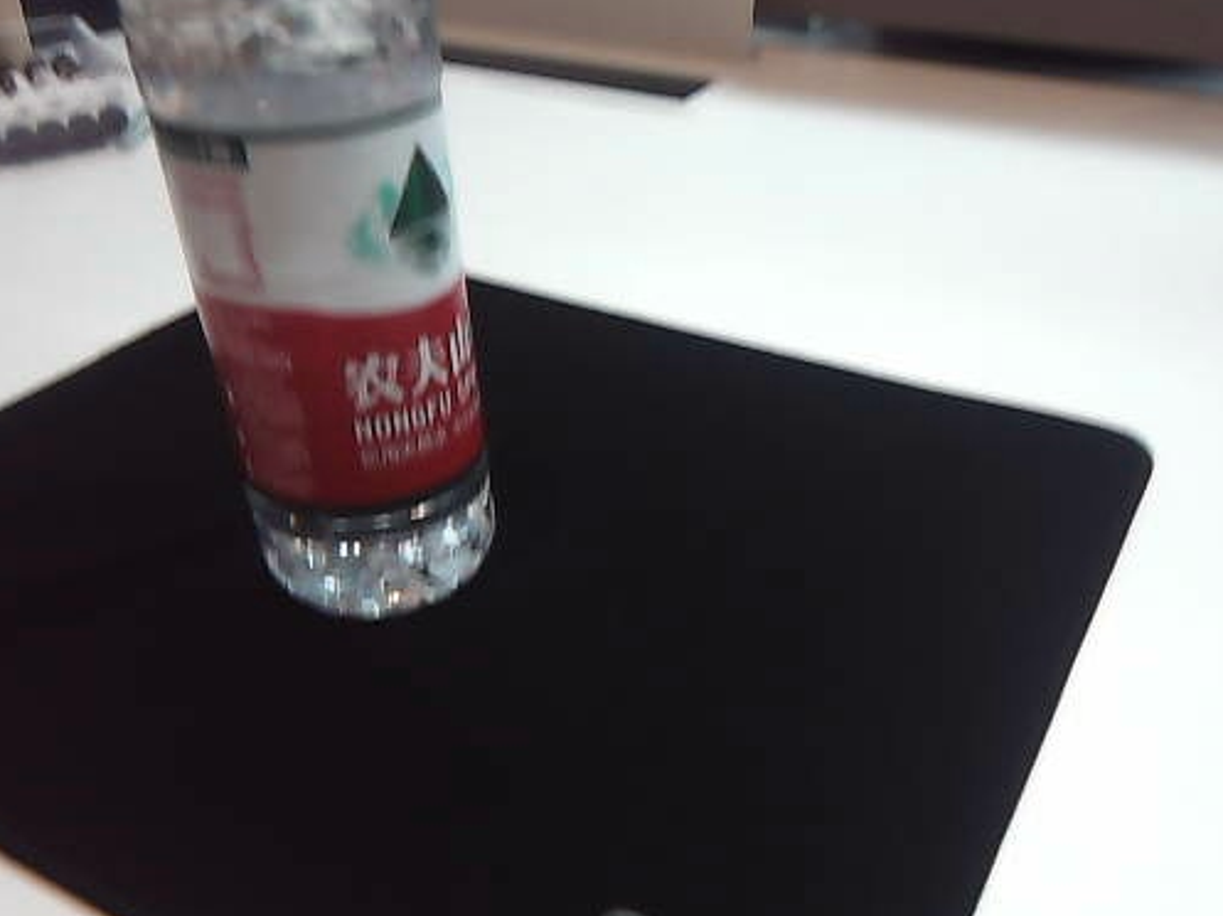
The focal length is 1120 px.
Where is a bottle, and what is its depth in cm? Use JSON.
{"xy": [289, 89], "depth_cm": 22.4}
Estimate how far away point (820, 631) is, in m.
0.297
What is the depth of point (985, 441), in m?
0.370
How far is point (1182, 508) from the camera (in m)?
0.343
